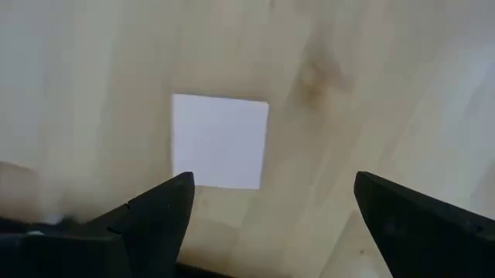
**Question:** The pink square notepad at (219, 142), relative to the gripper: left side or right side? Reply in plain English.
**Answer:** Left, no doubt.

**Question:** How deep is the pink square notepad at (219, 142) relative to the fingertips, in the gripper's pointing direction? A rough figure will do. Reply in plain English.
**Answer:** 10 cm forward.

